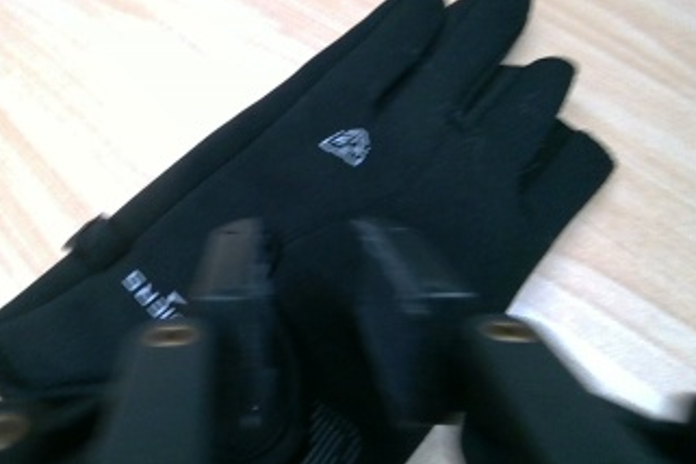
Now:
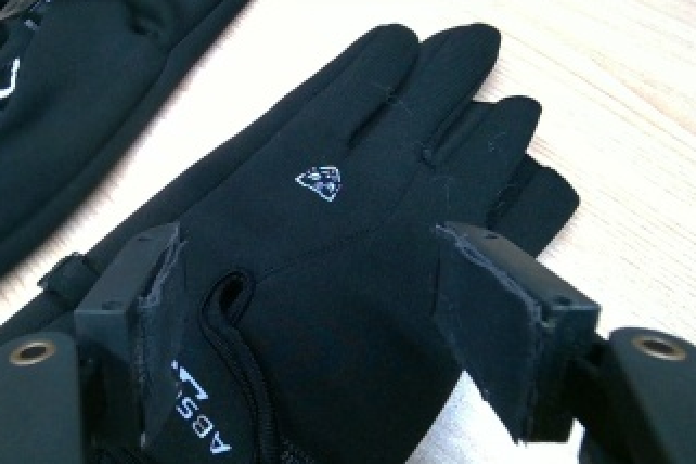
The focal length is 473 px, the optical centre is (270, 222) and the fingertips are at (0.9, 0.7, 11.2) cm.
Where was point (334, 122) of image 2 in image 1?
[360, 86]
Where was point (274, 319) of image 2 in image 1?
[302, 281]
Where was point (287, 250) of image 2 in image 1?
[314, 214]
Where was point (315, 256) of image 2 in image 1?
[342, 220]
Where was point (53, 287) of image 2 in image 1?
[81, 248]
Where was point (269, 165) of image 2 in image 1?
[294, 130]
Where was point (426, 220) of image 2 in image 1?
[456, 182]
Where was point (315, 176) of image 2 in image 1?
[341, 140]
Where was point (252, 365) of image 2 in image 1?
[281, 327]
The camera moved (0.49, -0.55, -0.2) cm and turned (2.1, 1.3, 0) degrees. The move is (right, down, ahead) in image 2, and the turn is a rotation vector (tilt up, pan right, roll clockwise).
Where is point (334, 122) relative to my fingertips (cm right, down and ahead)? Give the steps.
In image 1: (360, 86)
Lens distortion: small
Corrected for the turn = (360, 86) rotated by (-2.1, -1.3, 0) degrees = (348, 105)
Shift in y = 105 − 122 = -17 px
Pixels from centre = 105 − 222 = -117 px
Depth = (focal length × move down − pixels from centre × move ahead) / shift = (473 × (-0.55) − (-117) × (-0.2)) / (-17) = (-260.15 − 23.4) / (-17) = -283.55 / (-17) = 16.7 cm
Right of the camera = (x − centre x) × depth / focal length = (334 − 270) × 16.7 / 473 = 2.3 cm
Down from the camera = (y − centre y) × depth / focal length = (122 − 222) × 16.7 / 473 = -3.5 cm
From the fingertips = (right, down, depth) − fingertips = (2.3, -3.5, 16.7) − (0.9, 0.7, 11.2) = (1.4, -4.2, 5.5) cm
Is that point where the fingertips would close? no
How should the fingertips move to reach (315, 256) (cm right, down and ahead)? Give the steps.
In image 1: (342, 220)
Lens distortion: small
Corrected for the turn = (342, 220) rotated by (-2.1, -1.3, 0) degrees = (331, 237)
Shift in y = 237 − 256 = -19 px
Pixels from centre = 237 − 222 = 15 px
Depth = (focal length × move down − pixels from centre × move ahead) / shift = (473 × (-0.55) − 15 × (-0.2)) / (-19) = (-260.15 − (-3)) / (-19) = -257.15 / (-19) = 13.5 cm
Right of the camera = (x − centre x) × depth / focal length = (315 − 270) × 13.5 / 473 = 1.3 cm
Down from the camera = (y − centre y) × depth / focal length = (256 − 222) × 13.5 / 473 = 1.0 cm
From the fingertips = (right, down, depth) − fingertips = (1.3, 1.0, 13.5) − (0.9, 0.7, 11.2) = (0.4, 0.3, 2.3) cm
Is that point where the fingertips would close? no
